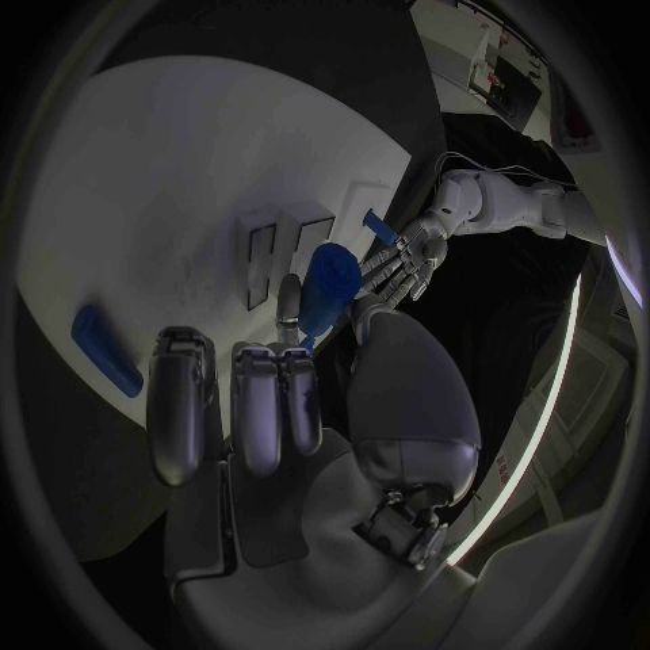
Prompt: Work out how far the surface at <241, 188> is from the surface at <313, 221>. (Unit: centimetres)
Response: 6.9

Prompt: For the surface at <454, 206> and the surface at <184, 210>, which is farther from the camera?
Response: surface at <454, 206>

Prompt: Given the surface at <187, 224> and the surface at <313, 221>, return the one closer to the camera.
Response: surface at <187, 224>

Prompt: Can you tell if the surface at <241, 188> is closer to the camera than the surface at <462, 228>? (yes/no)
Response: Yes.

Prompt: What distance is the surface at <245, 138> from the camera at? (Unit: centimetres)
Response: 6.5

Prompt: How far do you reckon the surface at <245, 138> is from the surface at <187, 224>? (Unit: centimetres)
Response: 4.3

